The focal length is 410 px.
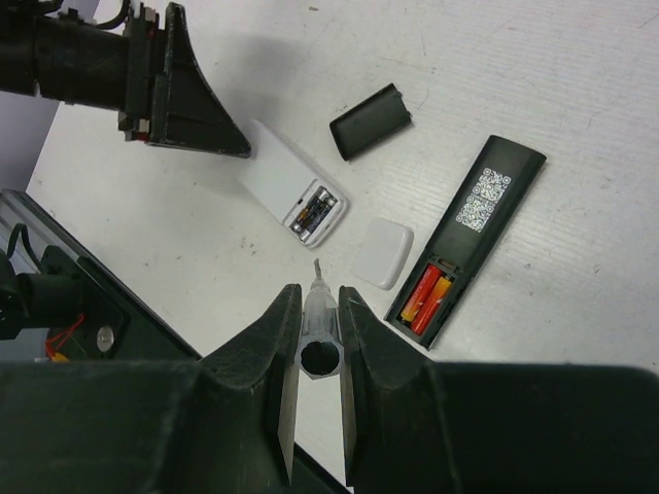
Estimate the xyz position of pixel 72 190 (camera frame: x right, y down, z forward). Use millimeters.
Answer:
(-345, -74, 544)

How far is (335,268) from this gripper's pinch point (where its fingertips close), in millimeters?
182

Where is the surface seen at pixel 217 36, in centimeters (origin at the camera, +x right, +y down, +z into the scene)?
(-12.0, -23.0, 44.2)

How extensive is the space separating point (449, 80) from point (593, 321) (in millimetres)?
194

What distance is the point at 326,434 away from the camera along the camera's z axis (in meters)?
0.314

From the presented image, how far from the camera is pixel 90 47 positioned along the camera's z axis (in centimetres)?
28.0

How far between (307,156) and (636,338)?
26.9cm

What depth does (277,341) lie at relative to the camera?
0.301ft

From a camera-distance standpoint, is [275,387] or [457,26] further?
[457,26]

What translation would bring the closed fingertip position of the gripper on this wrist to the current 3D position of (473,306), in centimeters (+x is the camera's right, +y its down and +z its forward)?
(10.2, 2.2, 12.5)

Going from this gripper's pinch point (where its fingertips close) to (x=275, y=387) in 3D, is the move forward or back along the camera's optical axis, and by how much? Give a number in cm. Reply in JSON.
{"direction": "back", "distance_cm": 8.2}

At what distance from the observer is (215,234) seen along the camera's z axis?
40.2 centimetres

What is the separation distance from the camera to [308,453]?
0.320 m

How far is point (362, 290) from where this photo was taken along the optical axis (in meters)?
0.316

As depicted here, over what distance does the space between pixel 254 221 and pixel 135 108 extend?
0.137 meters

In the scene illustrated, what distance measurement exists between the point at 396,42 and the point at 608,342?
0.266 metres

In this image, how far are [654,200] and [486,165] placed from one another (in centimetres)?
9.6

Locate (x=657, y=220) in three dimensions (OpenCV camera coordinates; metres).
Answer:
(0.191, -0.014, 0.231)

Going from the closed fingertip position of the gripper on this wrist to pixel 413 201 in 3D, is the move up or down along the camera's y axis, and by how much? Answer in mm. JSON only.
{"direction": "up", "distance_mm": 52}

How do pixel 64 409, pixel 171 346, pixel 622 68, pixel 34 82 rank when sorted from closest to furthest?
1. pixel 64 409
2. pixel 622 68
3. pixel 34 82
4. pixel 171 346

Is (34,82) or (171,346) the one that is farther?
(171,346)

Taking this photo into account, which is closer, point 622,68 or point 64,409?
point 64,409

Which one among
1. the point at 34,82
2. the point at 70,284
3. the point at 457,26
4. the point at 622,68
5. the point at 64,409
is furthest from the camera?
the point at 70,284

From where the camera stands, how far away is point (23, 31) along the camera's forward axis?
0.854 ft

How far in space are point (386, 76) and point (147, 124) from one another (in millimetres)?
191

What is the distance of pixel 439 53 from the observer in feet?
1.024

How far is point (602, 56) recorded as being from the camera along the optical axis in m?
0.257
